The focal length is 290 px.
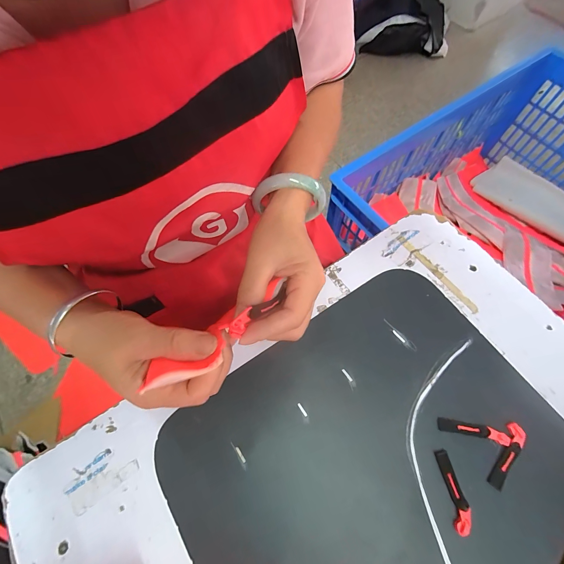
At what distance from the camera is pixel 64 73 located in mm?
142

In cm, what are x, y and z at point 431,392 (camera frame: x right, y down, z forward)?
(16.6, 12.2, 31.7)

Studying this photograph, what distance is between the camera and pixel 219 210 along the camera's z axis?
0.835 feet

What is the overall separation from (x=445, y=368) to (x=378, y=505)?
0.16 meters

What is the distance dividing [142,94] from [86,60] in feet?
0.09

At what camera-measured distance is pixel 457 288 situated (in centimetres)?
35.8

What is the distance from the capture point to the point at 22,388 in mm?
972

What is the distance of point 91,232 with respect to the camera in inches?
8.42

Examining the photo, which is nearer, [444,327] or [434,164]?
[444,327]

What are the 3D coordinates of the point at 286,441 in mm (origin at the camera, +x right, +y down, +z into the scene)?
(4, 168, 302)

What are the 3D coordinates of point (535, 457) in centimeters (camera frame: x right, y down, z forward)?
(25.4, 17.6, 28.7)

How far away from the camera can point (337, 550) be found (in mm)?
266

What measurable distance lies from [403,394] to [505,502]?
0.13 meters

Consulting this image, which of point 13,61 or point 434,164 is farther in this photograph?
point 434,164

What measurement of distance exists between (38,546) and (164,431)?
5.50 inches

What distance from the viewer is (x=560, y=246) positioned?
875mm

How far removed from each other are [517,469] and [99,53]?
463mm

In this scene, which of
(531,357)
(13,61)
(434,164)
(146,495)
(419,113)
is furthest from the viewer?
(419,113)

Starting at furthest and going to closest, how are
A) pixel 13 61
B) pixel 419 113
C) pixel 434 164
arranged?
pixel 419 113, pixel 434 164, pixel 13 61

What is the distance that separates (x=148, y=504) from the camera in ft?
0.92

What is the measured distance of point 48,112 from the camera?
6.01 inches

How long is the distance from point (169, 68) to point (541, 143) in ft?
3.76

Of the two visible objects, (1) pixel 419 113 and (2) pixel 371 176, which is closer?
(2) pixel 371 176
